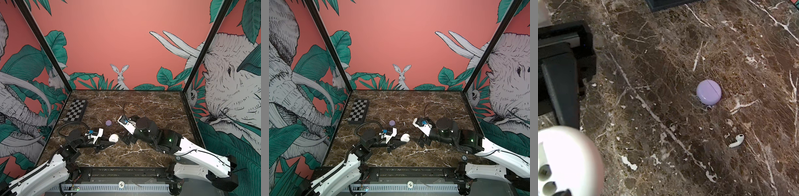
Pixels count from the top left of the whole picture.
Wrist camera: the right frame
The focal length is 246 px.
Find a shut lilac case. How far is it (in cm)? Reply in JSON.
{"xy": [708, 91], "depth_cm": 47.5}
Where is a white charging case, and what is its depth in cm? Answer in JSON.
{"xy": [564, 170], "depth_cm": 12.2}
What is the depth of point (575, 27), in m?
0.187
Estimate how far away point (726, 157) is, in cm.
43.3
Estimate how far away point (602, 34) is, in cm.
52.7
